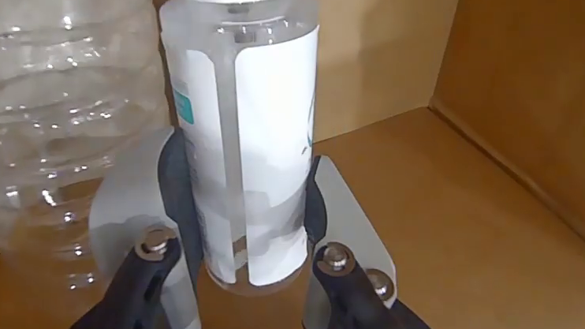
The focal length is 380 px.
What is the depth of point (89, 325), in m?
0.077
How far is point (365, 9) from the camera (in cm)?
17.1
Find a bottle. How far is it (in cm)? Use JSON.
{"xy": [240, 34], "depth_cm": 8.4}
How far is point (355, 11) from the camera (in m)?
0.170
